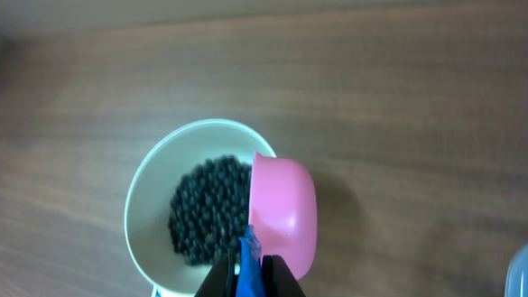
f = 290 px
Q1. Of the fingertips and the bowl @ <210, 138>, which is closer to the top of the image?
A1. The bowl @ <210, 138> is nearer the top of the image than the fingertips.

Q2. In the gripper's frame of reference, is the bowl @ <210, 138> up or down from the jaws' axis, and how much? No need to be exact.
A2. Shift 4 centimetres down.

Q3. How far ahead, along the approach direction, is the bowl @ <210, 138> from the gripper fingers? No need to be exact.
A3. Around 23 centimetres to go.

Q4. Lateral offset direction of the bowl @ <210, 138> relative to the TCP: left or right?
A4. Should be left.

